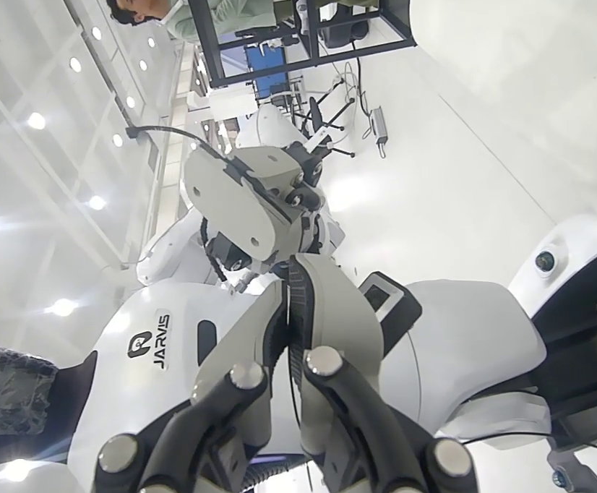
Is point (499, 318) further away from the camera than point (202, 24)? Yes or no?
no
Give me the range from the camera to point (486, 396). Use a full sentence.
The range from the camera to point (486, 396) is 478 millimetres.
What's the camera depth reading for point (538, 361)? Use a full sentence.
In camera coordinates, point (538, 361) has a depth of 472 millimetres.
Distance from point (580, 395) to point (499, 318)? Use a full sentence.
The estimated distance from point (580, 395) to point (499, 318) is 513 millimetres.
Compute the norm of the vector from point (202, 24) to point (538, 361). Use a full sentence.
From point (202, 24) to point (538, 361) it is 1297 millimetres.
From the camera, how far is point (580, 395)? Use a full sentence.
Seen from the camera, point (580, 395) lies at a depth of 770 millimetres.
